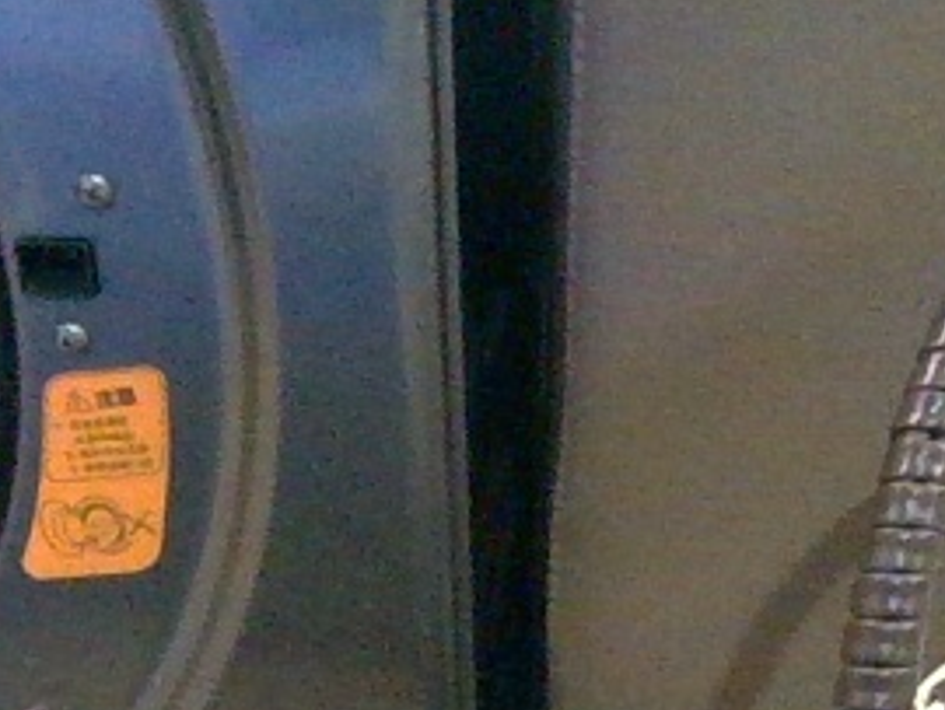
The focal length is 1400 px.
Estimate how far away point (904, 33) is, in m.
0.296
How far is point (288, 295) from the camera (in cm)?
31.3
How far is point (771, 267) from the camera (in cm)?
32.8
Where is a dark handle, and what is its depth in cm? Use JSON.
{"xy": [883, 645], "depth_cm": 19.9}
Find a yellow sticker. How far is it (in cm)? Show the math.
Pixel: (106, 435)
Edge pixels: (42, 470), (167, 479)
Span in the image = √((167 − 42)² + (479 − 470)²) = 125 px
True span ≈ 3.2 cm
Depth = focal length × true span ÷ span in the image = 1400 × 3.2 ÷ 125 = 35.8 cm
